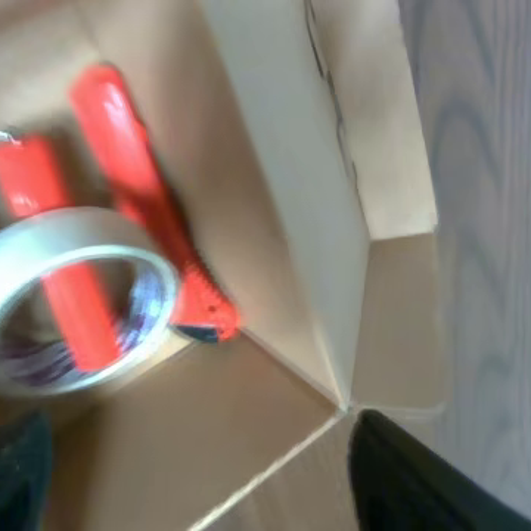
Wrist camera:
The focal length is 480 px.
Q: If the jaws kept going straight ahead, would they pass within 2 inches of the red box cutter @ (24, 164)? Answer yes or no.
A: no
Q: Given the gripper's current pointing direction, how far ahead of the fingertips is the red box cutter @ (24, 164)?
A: 0.133 meters
